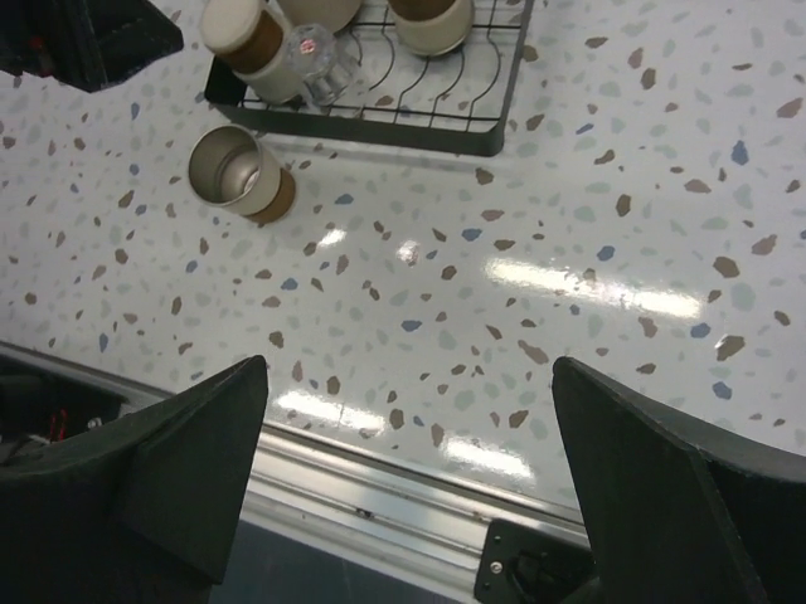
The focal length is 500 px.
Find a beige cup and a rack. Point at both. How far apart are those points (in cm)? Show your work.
Beige cup: at (435, 37), depth ~ 44.2 cm
Rack: at (443, 103), depth ~ 48.5 cm
Difference across the image ~ 4.4 cm
Depth difference = 48.5 - 44.2 = 4.3 cm
Straight-line distance = sqrt(difference across the image**2 + depth difference**2) = sqrt(4.4**2 + 4.3**2) = 6.2 cm
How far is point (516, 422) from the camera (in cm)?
43.9
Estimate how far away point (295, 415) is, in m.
0.490
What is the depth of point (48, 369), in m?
0.565
